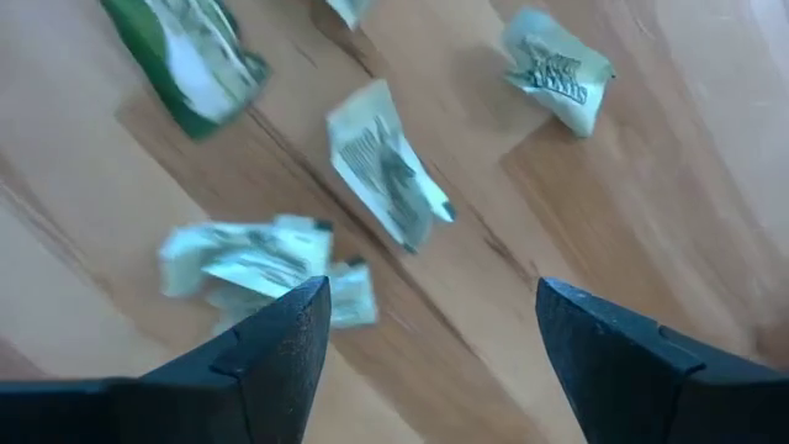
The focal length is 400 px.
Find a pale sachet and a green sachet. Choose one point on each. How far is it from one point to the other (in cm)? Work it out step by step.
Pale sachet: at (562, 73), depth ≈ 14.3 cm
Green sachet: at (179, 32), depth ≈ 13.2 cm
Difference in the image plane ≈ 13.2 cm
Depth difference = 14.3 - 13.2 = 1.1 cm
Straight-line distance = sqrt(difference in the image plane^2 + depth difference^2) = sqrt(13.2^2 + 1.1^2) = 13.2 cm
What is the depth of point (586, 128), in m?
0.155
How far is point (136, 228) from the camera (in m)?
0.147
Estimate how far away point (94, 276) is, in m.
0.149
